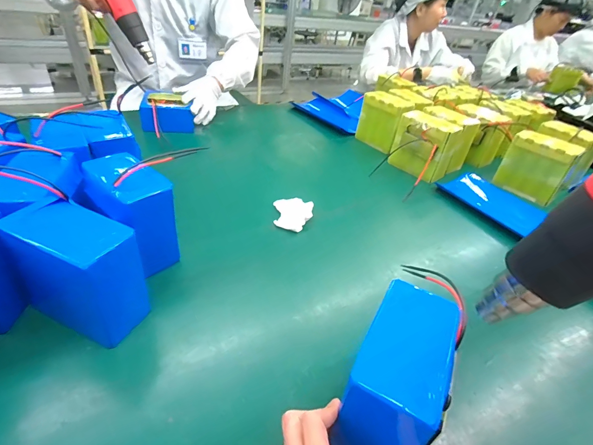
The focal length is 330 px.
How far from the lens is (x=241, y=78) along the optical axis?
106.8cm

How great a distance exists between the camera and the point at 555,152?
0.793 m

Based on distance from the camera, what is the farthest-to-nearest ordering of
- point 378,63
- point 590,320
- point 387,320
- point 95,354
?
point 378,63 > point 590,320 > point 95,354 > point 387,320

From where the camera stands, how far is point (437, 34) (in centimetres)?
162.6

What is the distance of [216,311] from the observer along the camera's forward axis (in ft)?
1.598

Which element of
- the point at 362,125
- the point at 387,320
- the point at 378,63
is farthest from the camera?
the point at 378,63

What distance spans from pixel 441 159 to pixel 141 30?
889 millimetres

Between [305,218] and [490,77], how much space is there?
6.948ft

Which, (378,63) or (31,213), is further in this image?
(378,63)

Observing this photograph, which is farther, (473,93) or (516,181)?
(473,93)

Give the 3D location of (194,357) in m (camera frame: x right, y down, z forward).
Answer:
(-0.128, 0.170, 0.421)

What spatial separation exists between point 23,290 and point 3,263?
0.051m

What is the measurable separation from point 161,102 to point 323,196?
1.735 feet

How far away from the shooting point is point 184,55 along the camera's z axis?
110.1 cm

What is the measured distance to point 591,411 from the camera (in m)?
0.439

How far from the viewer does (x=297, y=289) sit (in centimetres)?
54.3

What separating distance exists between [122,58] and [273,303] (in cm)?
104.3

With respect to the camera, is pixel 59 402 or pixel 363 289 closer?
pixel 59 402

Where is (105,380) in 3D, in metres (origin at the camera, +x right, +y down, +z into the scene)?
(-0.223, 0.185, 0.391)

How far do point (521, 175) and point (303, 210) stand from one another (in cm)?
60.9

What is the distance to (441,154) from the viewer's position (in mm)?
835

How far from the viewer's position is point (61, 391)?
1.255 ft

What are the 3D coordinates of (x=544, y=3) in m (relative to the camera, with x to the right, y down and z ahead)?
(1.395, -1.231, 1.865)
